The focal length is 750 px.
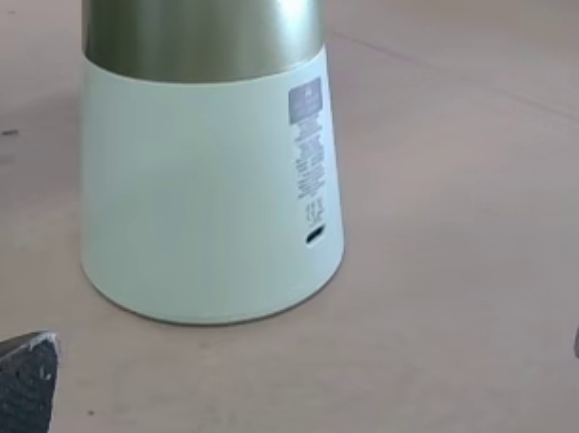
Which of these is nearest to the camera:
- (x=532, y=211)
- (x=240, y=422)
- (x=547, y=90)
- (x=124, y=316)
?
(x=240, y=422)

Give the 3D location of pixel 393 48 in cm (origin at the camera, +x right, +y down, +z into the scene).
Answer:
(5.3, -8.6, 39.4)

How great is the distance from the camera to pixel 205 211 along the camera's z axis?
0.634 ft

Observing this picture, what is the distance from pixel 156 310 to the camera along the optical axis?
20.4 cm

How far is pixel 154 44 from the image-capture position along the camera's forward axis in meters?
0.179

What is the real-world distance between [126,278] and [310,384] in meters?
0.060

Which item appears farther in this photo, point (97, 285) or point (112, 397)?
point (97, 285)

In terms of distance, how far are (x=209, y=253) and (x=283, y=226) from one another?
0.070ft

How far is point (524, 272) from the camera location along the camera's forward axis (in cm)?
22.6

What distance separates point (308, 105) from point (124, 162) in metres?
0.050

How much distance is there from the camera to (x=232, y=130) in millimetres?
187

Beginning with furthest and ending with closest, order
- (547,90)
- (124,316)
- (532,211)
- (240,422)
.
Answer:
(547,90), (532,211), (124,316), (240,422)

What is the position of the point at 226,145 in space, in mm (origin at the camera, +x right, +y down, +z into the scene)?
(-16, -18, 188)

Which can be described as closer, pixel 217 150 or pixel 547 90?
pixel 217 150

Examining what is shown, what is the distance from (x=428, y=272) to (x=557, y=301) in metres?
0.038

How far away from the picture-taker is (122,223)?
200mm

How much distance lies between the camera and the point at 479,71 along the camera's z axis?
0.368 m

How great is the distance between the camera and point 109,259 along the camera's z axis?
0.684ft

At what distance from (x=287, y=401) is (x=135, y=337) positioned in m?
0.048

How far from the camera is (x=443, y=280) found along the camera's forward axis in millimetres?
223

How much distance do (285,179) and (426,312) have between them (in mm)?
55

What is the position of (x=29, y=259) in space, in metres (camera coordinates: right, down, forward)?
(-0.081, 0.013, 0.229)

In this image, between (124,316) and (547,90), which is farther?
(547,90)
